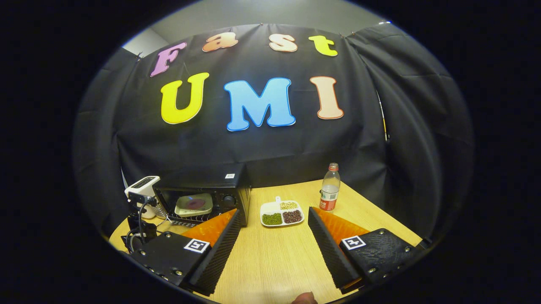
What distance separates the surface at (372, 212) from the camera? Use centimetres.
36.3 cm or so.
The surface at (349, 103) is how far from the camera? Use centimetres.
The camera is 72.2 cm from the surface at (349, 103).
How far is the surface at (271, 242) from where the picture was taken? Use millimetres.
Looks like 321 mm.
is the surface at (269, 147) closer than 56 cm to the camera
no
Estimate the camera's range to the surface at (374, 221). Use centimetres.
30.7 cm, roughly.
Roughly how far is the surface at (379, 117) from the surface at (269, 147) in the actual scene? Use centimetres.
It comes to 81.8 cm.
